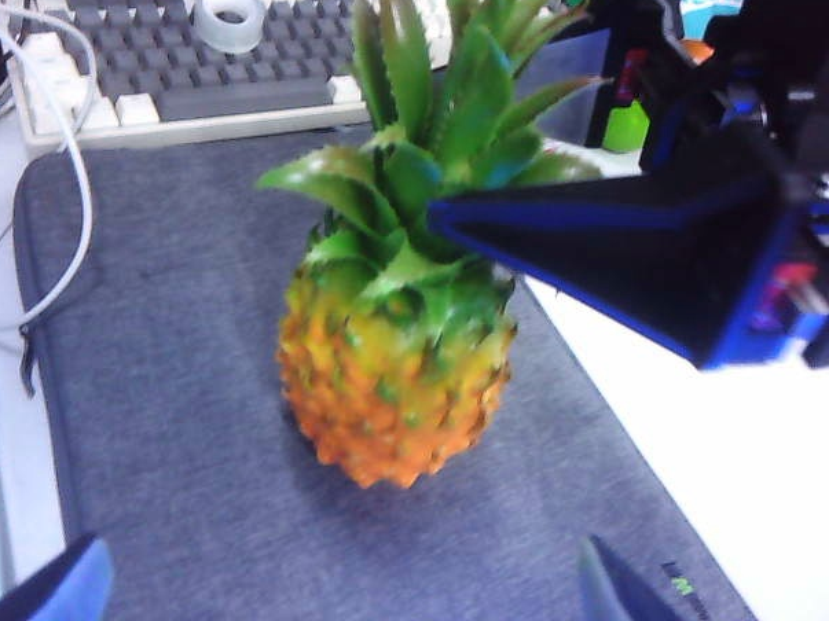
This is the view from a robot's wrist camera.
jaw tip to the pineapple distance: 122 millimetres
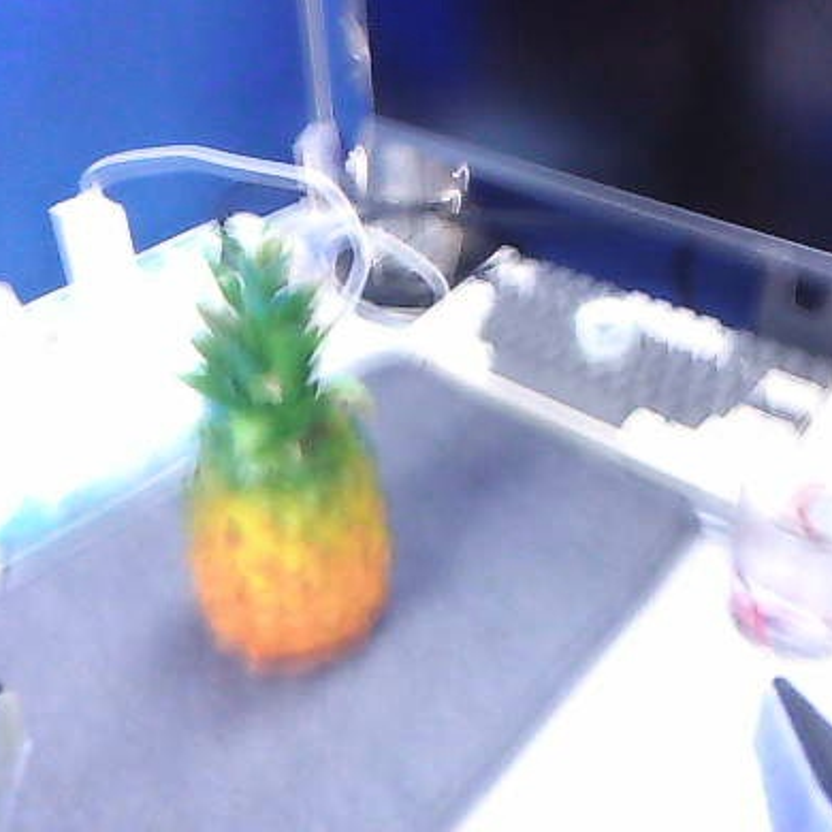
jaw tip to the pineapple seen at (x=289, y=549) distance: 375 millimetres
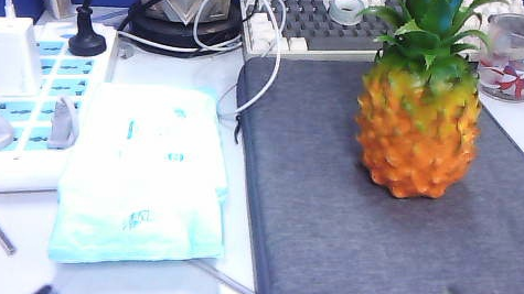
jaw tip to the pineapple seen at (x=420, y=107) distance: 301 millimetres
